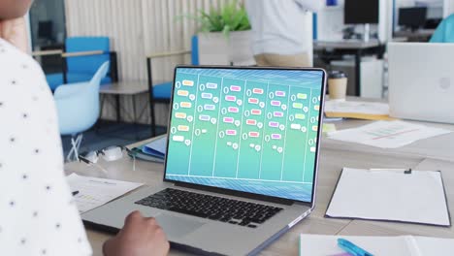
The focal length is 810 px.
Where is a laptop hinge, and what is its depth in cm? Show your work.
Position in the image: (237, 193)
Opposite edges: (174, 183), (293, 203)
Size in pixels = sqrt((293 - 174)**2 + (203 - 183)**2) = 121 px
True size ~ 23.7 cm
Depth = focal length * true size / size in pixels = 810 * 23.7 / 121 = 158.7 cm
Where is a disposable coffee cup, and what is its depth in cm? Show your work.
Position in the image: (337, 85)
Opposite edges: (337, 71), (338, 100)
Size in pixels = sqrt((338 - 337)**2 + (100 - 71)**2) = 29 px
True size ~ 9.7 cm
Depth = focal length * true size / size in pixels = 810 * 9.7 / 29 = 270.9 cm
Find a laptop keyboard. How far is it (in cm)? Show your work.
Position in the image: (210, 208)
Opposite edges: (139, 200), (278, 211)
Size in pixels = sqrt((278 - 139)**2 + (211 - 200)**2) = 139 px
True size ~ 27.0 cm
Depth = focal length * true size / size in pixels = 810 * 27.0 / 139 = 157.3 cm
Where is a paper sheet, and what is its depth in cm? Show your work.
Position in the image: (387, 134)
Opposite edges: (329, 136), (450, 131)
Size in pixels = sqrt((450 - 329)**2 + (136 - 131)**2) = 121 px
True size ~ 32.5 cm
Depth = focal length * true size / size in pixels = 810 * 32.5 / 121 = 217.6 cm
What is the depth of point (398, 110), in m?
2.355
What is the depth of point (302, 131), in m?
1.564
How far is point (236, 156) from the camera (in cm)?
162.5
